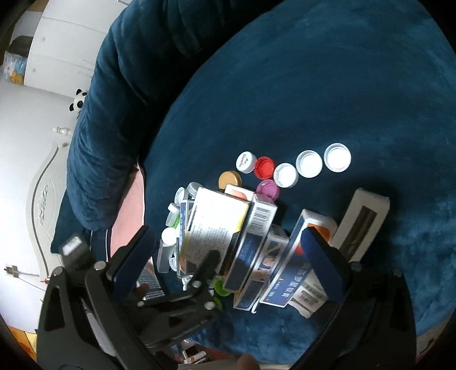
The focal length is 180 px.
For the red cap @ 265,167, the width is 1.1 inches.
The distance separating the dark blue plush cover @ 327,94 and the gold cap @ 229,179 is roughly 7.5 inches.
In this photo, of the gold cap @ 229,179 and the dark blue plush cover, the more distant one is the gold cap.
